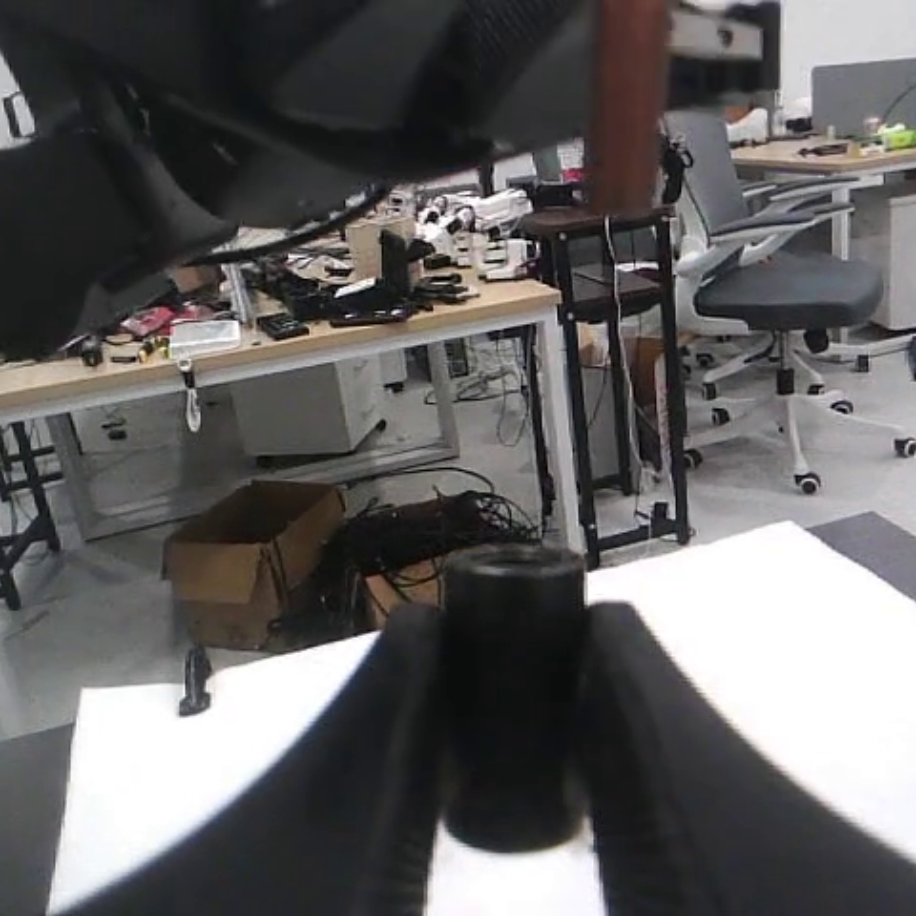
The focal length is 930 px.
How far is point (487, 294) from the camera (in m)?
1.90
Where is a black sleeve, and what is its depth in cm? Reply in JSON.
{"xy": [512, 659], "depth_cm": 10.7}
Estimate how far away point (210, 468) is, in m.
3.19
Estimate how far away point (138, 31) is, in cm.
15.5
